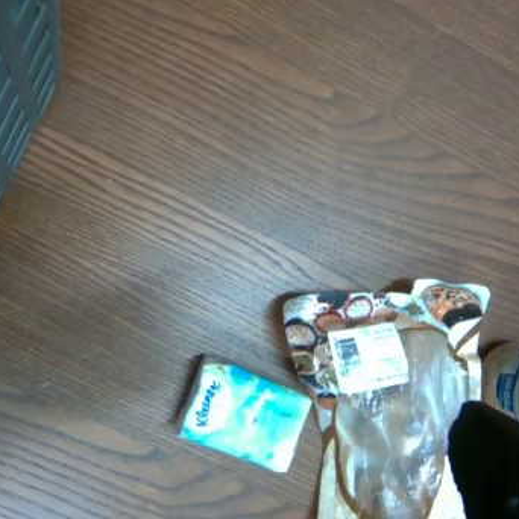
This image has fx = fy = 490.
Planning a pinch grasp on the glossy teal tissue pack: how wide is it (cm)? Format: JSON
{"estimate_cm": 5.2}
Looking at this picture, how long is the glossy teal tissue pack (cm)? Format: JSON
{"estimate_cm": 7.5}
